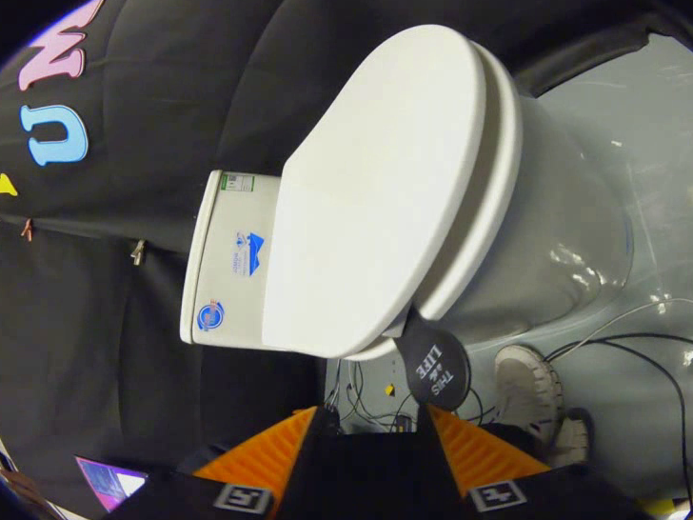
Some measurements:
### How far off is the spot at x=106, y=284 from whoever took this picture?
Roughly 115.9 cm.

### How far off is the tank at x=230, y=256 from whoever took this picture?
Roughly 55.0 cm.

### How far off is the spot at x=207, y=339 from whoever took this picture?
Roughly 49.1 cm.

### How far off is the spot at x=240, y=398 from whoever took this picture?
Roughly 125.7 cm.

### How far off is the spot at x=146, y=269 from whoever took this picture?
Roughly 127.7 cm.

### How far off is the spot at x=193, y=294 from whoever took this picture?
Roughly 50.9 cm.

